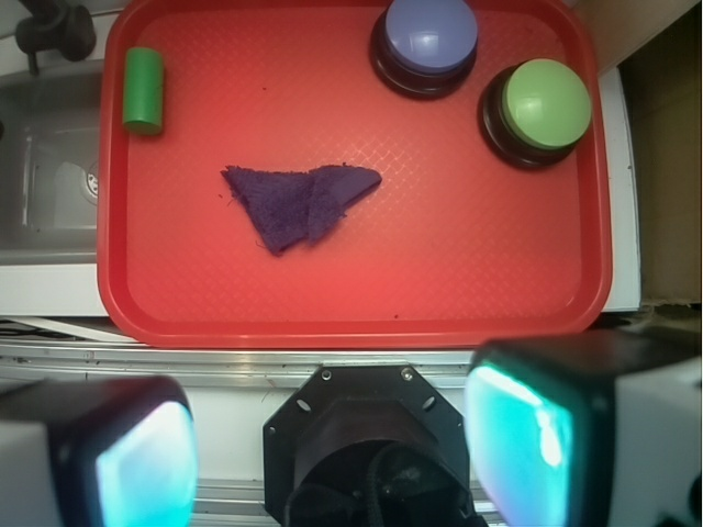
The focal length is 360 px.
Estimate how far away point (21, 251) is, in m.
0.319
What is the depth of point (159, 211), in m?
0.310
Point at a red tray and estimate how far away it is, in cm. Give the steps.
Location: (353, 296)
Edges: (100, 174), (606, 174)
Apparent size = 606 - 100 = 506 px
True size ~ 44.1 cm
Distance = focal length * true size / apparent size = 360 * 44.1 / 506 = 31.4 cm
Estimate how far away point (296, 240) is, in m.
0.309
